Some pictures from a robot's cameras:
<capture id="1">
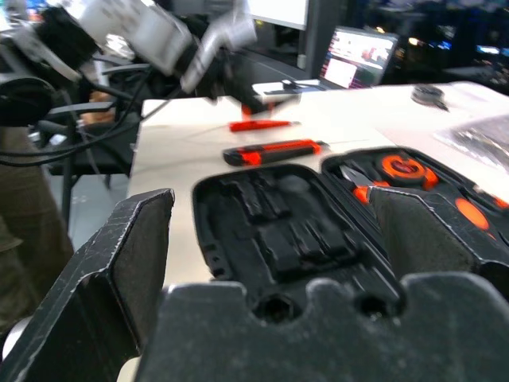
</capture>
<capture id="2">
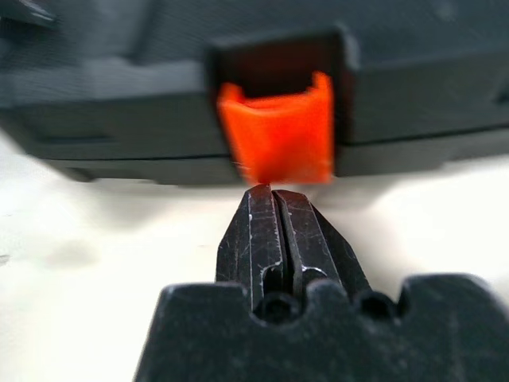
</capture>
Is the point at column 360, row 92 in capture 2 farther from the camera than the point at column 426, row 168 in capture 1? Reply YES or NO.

NO.

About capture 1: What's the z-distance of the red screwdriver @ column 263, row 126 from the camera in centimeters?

52.8

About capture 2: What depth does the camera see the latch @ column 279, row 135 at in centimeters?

8.5

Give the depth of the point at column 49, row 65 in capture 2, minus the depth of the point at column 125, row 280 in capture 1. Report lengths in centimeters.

2.9

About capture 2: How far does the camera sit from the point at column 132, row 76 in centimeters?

8.2

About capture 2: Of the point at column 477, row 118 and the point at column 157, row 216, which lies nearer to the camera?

point at column 477, row 118

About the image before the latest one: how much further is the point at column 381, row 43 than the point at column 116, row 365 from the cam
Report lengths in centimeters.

82.5

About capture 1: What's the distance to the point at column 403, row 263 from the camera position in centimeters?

8.4

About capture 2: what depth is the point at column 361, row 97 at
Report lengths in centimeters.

7.6

